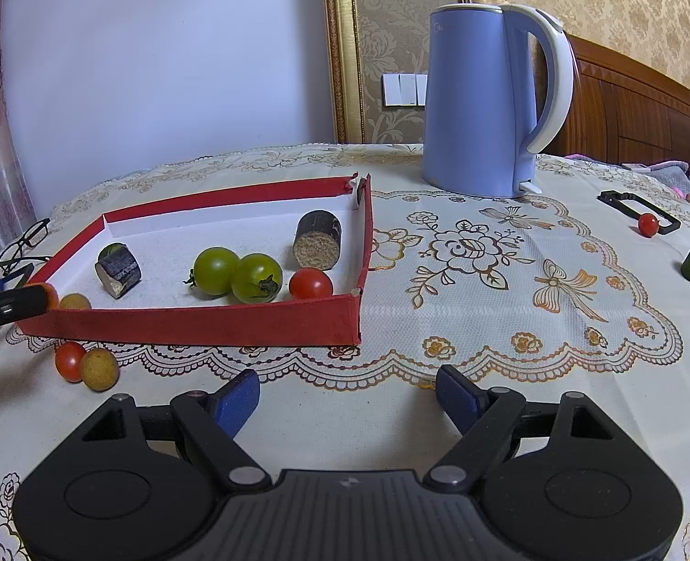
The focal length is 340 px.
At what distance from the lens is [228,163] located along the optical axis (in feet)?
1.923

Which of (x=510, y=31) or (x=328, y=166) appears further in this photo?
(x=328, y=166)

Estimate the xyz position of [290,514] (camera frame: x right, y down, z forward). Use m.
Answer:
(-0.009, 0.037, 0.045)

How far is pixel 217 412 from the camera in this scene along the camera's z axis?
9.4 cm

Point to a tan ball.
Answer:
(99,369)

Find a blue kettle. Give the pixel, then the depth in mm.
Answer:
[485, 101], 308 mm

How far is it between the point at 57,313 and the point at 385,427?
232mm

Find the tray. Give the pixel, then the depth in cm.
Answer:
(206,317), 17.3 cm

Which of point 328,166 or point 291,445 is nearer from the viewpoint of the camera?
point 291,445

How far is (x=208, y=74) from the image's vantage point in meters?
0.796

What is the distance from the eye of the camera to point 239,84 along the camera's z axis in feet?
2.702

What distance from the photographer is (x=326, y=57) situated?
0.803 m

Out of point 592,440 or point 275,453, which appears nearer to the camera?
point 592,440

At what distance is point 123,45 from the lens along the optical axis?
698 mm

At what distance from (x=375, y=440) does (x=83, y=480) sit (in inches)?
4.61

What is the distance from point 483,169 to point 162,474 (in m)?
0.385

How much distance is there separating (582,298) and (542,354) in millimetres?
75

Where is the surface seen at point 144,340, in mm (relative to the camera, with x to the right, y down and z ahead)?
(-128, 37, 191)

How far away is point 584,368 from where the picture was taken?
5.94 inches

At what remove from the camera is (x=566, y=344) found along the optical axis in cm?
16.7

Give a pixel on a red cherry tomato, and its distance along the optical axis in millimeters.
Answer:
(311, 284), 200 millimeters
